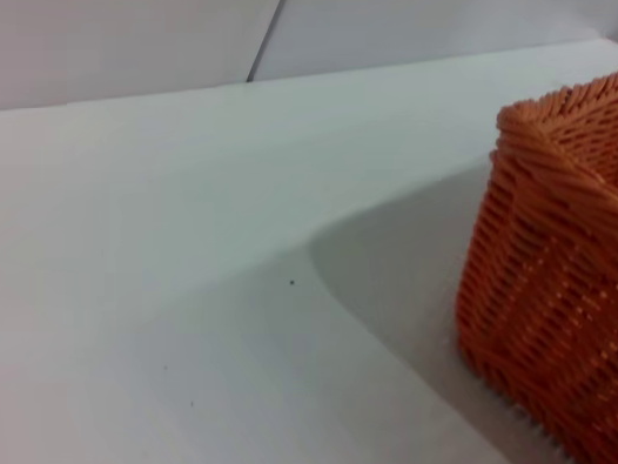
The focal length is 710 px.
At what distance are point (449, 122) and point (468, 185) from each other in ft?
0.241

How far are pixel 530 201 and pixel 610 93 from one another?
0.152 metres

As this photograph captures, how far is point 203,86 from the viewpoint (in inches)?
14.75

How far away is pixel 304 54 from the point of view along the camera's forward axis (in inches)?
16.65

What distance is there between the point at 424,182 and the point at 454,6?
18.5 centimetres

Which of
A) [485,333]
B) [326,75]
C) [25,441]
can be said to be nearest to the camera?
[25,441]

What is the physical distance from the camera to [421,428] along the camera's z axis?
0.833 feet

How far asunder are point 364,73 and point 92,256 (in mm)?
280

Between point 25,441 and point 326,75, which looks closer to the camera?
point 25,441

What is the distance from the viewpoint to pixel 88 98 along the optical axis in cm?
32.1

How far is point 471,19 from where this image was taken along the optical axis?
55.4cm

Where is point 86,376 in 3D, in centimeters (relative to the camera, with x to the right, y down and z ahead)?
(-6.7, 4.3, 21.2)

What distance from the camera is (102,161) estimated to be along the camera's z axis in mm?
293

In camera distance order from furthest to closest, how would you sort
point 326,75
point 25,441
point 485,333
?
1. point 326,75
2. point 485,333
3. point 25,441

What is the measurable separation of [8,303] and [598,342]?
0.617 feet

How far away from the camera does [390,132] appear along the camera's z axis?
42.8 cm

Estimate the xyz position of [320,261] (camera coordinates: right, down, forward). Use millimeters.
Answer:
(5, 13, 304)

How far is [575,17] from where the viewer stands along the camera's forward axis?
0.713 m

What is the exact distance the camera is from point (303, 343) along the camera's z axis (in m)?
0.262

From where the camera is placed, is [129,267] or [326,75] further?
[326,75]

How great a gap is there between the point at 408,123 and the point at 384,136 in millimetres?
34

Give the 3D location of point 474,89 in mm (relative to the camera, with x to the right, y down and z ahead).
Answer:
(123, -106, 542)

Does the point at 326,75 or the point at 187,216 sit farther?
the point at 326,75
